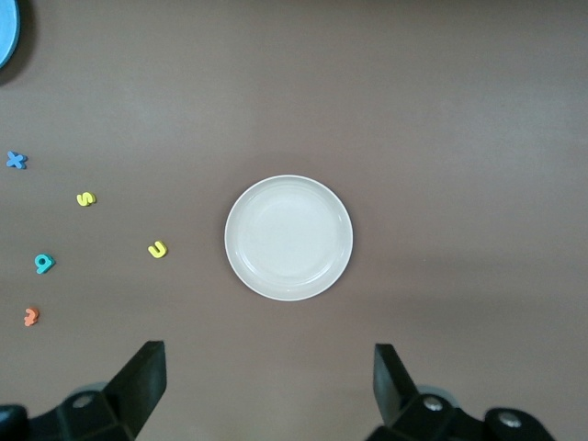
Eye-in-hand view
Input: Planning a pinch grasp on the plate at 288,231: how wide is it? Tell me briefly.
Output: Just about 19.7cm.
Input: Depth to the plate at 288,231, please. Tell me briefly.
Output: The camera is 57.0cm from the plate at 288,231.
